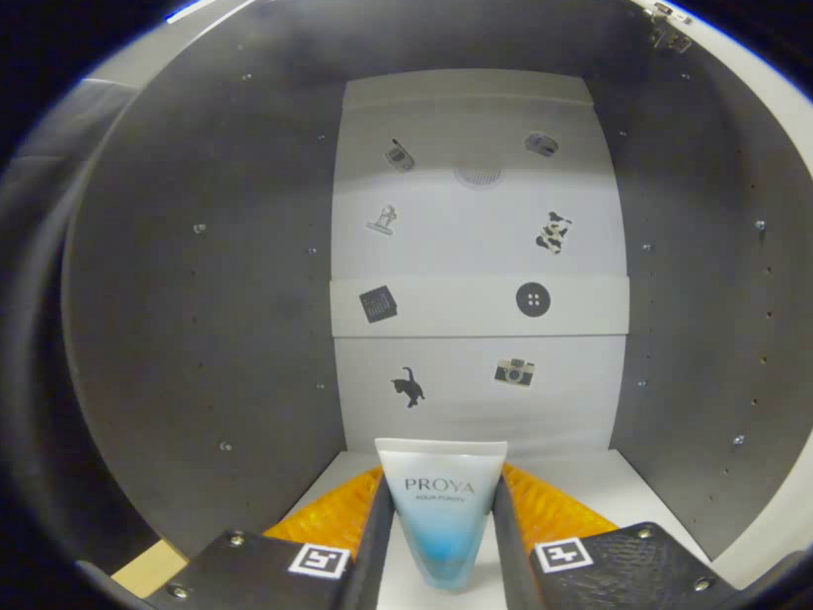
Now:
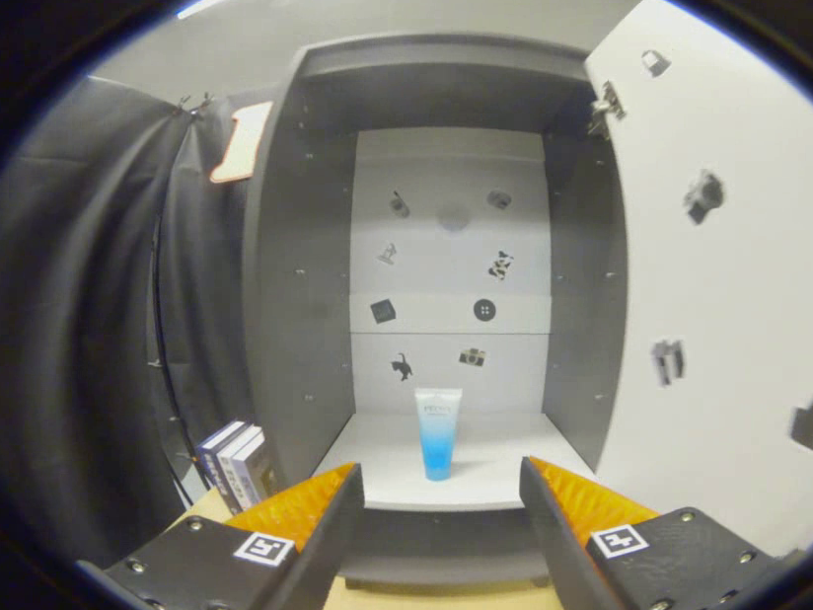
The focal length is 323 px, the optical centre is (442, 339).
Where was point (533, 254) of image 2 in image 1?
[598, 216]
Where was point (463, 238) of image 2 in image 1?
[495, 194]
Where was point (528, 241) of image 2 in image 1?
[589, 197]
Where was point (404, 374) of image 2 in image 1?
[411, 398]
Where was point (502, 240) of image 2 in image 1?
[553, 196]
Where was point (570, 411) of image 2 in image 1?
[670, 457]
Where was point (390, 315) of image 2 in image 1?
[388, 310]
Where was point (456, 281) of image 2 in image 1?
[488, 258]
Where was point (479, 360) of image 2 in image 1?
[524, 377]
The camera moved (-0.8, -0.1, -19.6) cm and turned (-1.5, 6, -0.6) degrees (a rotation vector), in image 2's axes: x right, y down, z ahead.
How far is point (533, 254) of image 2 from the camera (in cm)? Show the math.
Match in image 1: (598, 216)
Lens distortion: too large to triangulate
Estimated depth ≈ 54.2 cm
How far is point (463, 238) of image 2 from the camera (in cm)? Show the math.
Match in image 1: (495, 194)
Lens distortion: too large to triangulate
Estimated depth ≈ 53.7 cm
